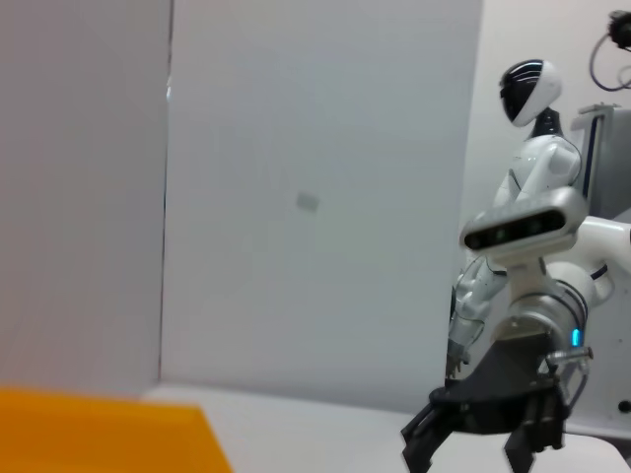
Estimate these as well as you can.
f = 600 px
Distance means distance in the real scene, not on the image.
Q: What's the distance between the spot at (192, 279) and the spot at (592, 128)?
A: 1.474 m
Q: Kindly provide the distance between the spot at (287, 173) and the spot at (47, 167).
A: 0.324 m
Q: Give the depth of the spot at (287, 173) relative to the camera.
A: 0.806 m
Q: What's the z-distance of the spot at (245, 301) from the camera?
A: 0.832 m
